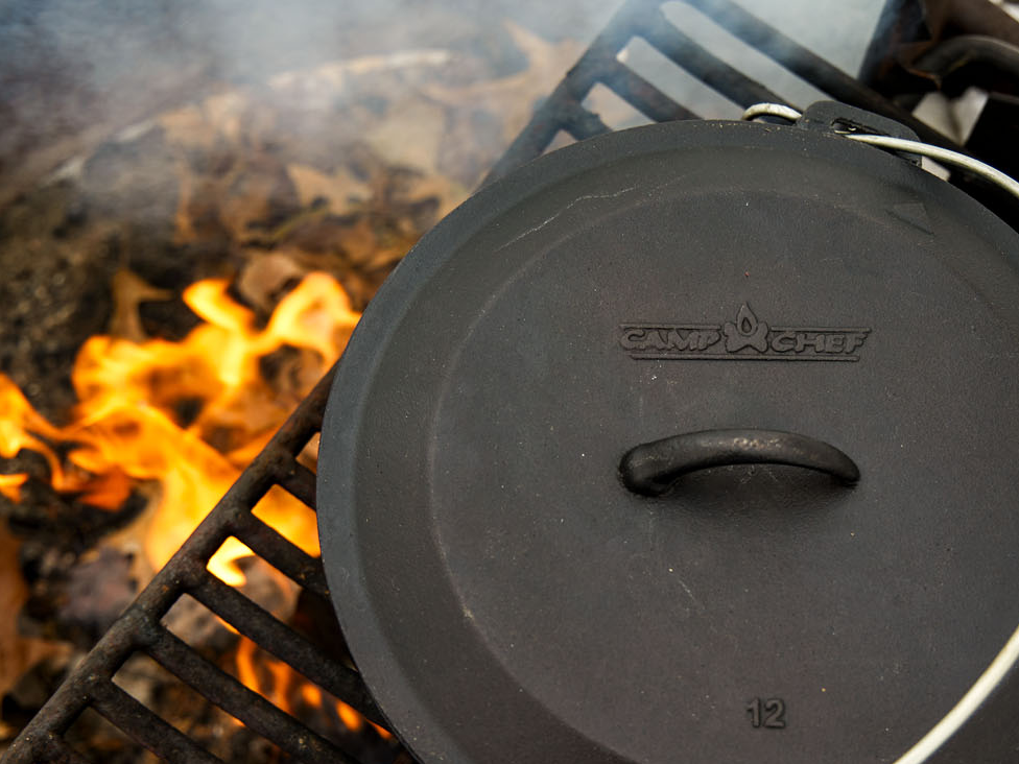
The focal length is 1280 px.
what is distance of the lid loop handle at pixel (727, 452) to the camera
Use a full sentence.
In camera coordinates, the lid loop handle at pixel (727, 452) has a depth of 43.7 cm.
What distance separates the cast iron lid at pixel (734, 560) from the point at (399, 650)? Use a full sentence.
The cast iron lid at pixel (734, 560) and the point at (399, 650) are 13.3 cm apart.
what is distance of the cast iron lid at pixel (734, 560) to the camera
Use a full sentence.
The depth of the cast iron lid at pixel (734, 560) is 47.4 cm.
